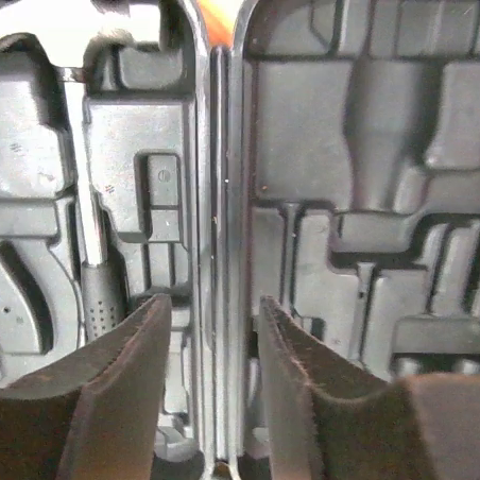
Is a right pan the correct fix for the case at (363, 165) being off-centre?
yes

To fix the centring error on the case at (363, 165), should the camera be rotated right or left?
right

